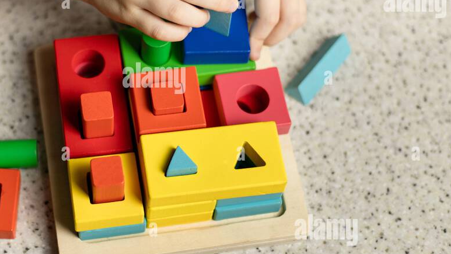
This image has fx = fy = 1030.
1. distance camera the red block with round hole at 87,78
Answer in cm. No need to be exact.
Approx. 78 centimetres
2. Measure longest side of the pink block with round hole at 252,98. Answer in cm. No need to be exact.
Approx. 6 centimetres
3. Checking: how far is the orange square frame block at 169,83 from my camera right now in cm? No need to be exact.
Approx. 75 centimetres
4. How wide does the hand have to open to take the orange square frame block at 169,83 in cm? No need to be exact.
Approx. 5 centimetres
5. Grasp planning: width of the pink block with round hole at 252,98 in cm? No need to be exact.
Approx. 4 centimetres
